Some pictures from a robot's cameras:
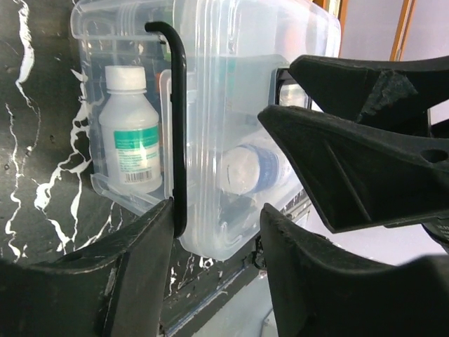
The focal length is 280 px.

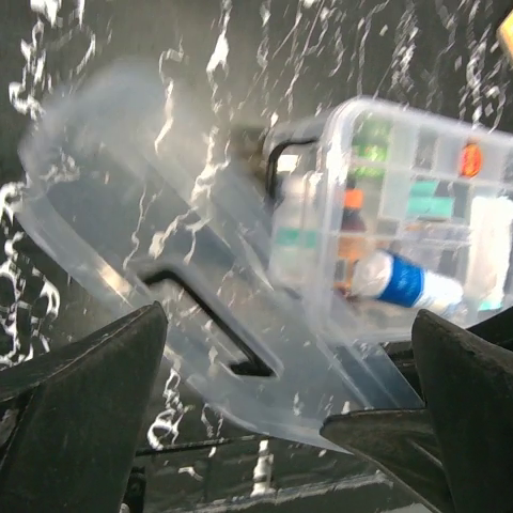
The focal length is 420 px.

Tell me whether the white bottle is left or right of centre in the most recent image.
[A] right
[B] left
[A]
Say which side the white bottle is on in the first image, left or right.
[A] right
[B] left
[B]
